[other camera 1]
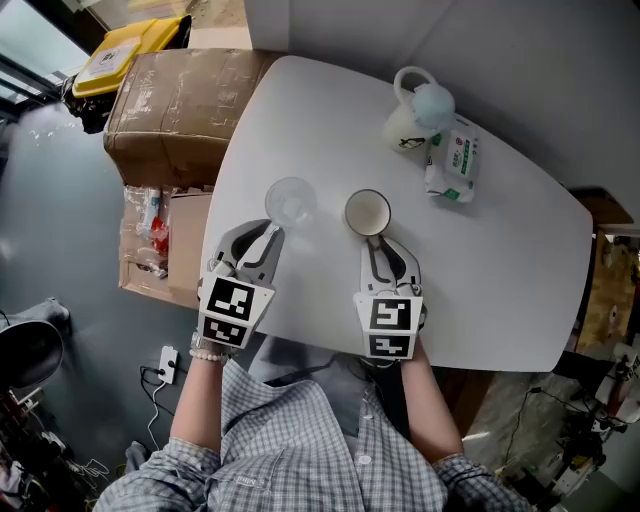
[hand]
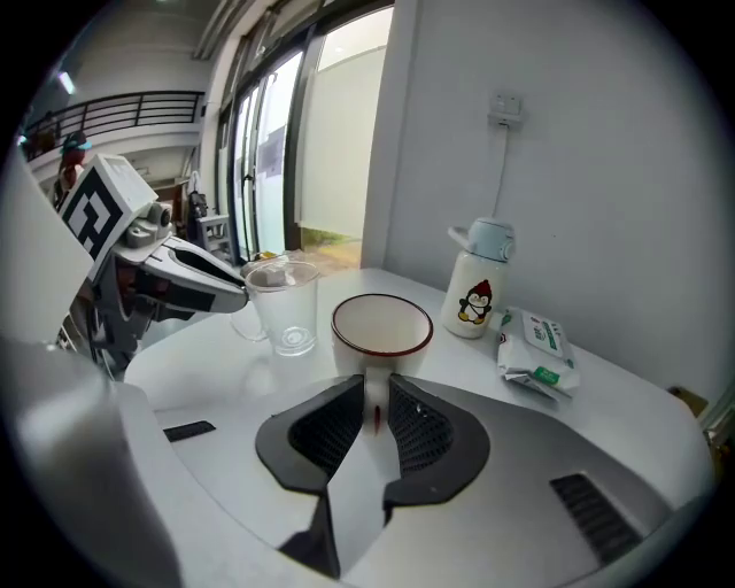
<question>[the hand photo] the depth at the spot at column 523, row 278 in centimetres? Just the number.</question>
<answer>36.1</answer>
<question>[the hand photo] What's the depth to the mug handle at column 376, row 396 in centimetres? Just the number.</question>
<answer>10.4</answer>
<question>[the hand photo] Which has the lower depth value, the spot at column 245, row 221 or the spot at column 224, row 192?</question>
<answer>spot at column 245, row 221</answer>
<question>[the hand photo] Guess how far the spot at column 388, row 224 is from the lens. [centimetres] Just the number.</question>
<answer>52.2</answer>
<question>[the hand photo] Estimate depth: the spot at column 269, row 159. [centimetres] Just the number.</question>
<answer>120.3</answer>
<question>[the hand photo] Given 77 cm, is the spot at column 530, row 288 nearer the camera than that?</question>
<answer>yes</answer>
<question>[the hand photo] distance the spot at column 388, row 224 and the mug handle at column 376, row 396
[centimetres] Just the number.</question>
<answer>50.5</answer>
